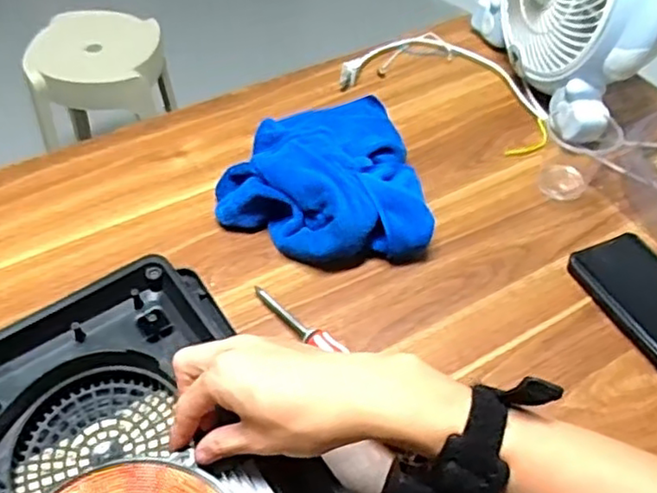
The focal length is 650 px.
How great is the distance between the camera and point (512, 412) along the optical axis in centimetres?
35.5

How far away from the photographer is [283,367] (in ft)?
1.231

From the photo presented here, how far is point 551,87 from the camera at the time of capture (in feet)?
2.441

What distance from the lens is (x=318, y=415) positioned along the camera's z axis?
36.0 centimetres

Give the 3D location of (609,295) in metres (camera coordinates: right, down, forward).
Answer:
(0.244, 0.043, 0.579)

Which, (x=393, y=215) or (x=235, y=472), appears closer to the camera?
(x=235, y=472)

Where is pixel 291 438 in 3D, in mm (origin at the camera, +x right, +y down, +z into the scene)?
(-21, 106, 363)

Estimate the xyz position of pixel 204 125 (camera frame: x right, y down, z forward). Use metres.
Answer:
(-0.139, -0.134, 0.727)

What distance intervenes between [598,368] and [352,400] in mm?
285

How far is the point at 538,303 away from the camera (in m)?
0.580

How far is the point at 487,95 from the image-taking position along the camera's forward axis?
2.599 ft

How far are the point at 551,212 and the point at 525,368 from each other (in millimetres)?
199

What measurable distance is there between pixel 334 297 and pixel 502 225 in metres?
0.197

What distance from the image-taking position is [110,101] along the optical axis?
1315 mm

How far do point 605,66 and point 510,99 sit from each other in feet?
0.424

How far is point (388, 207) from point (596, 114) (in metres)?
0.279

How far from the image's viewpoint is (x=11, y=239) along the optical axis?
0.612 metres

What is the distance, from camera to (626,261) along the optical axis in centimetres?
60.6

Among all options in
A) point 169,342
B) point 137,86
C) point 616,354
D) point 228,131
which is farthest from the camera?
point 137,86

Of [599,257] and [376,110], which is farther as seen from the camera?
[376,110]

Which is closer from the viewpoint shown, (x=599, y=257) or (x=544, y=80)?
(x=599, y=257)

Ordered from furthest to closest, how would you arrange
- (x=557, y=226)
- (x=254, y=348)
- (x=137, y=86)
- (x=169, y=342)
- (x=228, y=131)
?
1. (x=137, y=86)
2. (x=228, y=131)
3. (x=557, y=226)
4. (x=169, y=342)
5. (x=254, y=348)

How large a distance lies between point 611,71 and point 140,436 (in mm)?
565
